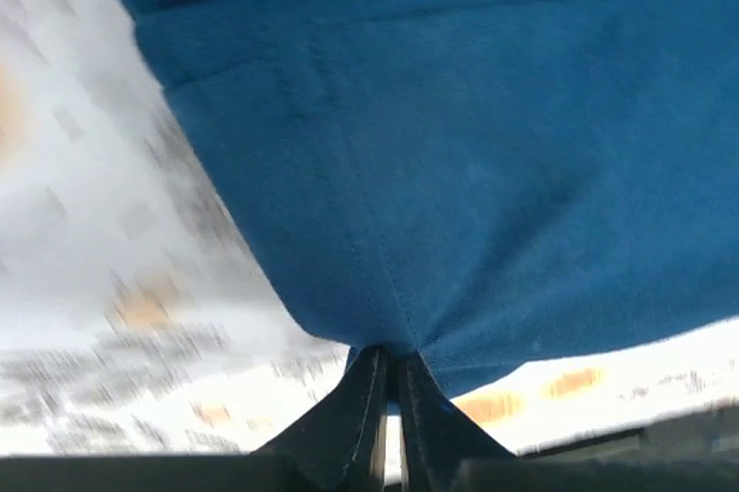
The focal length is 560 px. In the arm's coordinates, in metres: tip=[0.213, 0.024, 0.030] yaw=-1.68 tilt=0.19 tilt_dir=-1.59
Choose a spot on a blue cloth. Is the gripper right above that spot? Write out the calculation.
Blue cloth: at (488, 159)
Where the gripper would land: (379, 298)
Error right in the picture ≈ 0.026 m
Error up in the picture ≈ 0.046 m
Picture right, in the arm's axes = (cos(yaw), sin(yaw)) = (cos(-1.68), sin(-1.68)) = (-0.109, -0.994)
Picture up, in the arm's axes = (-sin(yaw), cos(yaw)) = (0.994, -0.109)
Move = error right · picture right + error up · picture up = 0.026 · (-0.109, -0.994) + 0.046 · (0.994, -0.109) = (0.043, -0.031) m
Target = tip + move = (0.213, 0.024) + (0.043, -0.031) = (0.256, -0.007) m
Length of the move = √(0.043² + (-0.031)²) = 0.053 m
Lined up (within 0.02 m)? 0.053 ≥ 0.02, so no
